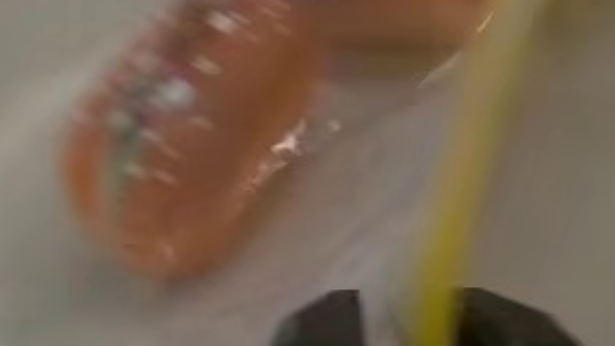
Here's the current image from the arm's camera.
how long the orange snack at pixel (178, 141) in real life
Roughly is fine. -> Looks like 72 mm.
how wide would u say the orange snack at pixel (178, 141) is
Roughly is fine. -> Just about 46 mm.
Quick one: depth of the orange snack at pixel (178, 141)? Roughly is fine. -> 189 mm.
